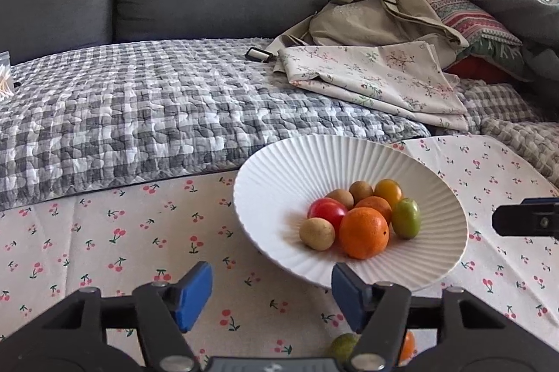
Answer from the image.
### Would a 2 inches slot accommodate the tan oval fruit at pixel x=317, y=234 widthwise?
yes

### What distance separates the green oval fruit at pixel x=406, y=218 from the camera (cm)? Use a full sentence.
The green oval fruit at pixel x=406, y=218 lies at roughly 26.0 centimeters from the camera.

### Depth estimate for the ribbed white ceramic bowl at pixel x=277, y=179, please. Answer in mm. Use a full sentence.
In camera coordinates, the ribbed white ceramic bowl at pixel x=277, y=179 has a depth of 313 millimeters.

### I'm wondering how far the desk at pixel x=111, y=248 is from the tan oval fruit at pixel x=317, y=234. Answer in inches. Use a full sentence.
Going straight from the tan oval fruit at pixel x=317, y=234 to the desk at pixel x=111, y=248 covers 7.1 inches.

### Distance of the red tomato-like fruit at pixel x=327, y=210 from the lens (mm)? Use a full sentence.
In this image, the depth of the red tomato-like fruit at pixel x=327, y=210 is roughly 269 millimeters.

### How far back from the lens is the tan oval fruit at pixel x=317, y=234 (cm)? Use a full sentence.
The z-distance from the camera to the tan oval fruit at pixel x=317, y=234 is 24.6 centimeters.

